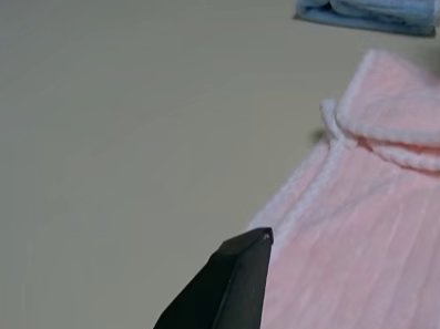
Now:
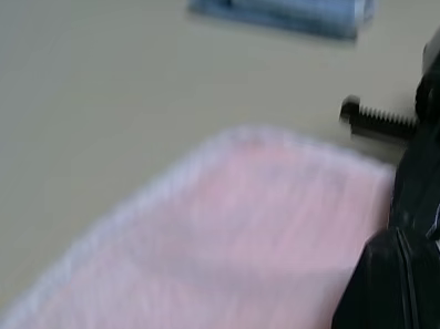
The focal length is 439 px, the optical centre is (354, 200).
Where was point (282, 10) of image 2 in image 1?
[372, 15]
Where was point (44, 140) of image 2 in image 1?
[212, 115]
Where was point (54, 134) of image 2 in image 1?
[217, 112]
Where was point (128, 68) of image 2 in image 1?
[258, 64]
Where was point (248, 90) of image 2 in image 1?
[351, 79]
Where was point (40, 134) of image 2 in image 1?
[208, 112]
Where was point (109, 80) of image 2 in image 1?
[247, 74]
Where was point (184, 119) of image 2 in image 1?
[306, 101]
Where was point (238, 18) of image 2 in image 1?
[336, 23]
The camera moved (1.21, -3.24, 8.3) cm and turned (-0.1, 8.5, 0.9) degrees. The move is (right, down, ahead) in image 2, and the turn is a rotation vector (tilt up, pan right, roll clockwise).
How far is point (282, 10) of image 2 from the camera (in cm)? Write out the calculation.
In image 1: (372, 15)
Lens distortion: small
With the camera's turn undone = (372, 15) rotated by (0.1, -8.5, -0.9) degrees = (304, 13)
Disparity in x = 304 - 282 = 22 px
Pixels from centre = 304 - 354 = -50 px
Depth = (focal length * move right - pixels from centre * move ahead) / disparity = (439 * 1.21 - (-50) * 8.3) / 22 = (531.19 - (-415)) / 22 = 946.19 / 22 = 43.0 cm
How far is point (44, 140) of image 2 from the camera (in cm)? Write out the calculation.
In image 1: (212, 115)
Lens distortion: small
With the camera's turn undone = (212, 115) rotated by (0.1, -8.5, -0.9) degrees = (134, 112)
Disparity in x = 134 - 44 = 90 px
Pixels from centre = 134 - 354 = -220 px
Depth = (focal length * move right - pixels from centre * move ahead) / disparity = (439 * 1.21 - (-220) * 8.3) / 90 = (531.19 - (-1826)) / 90 = 2357.19 / 90 = 26.2 cm
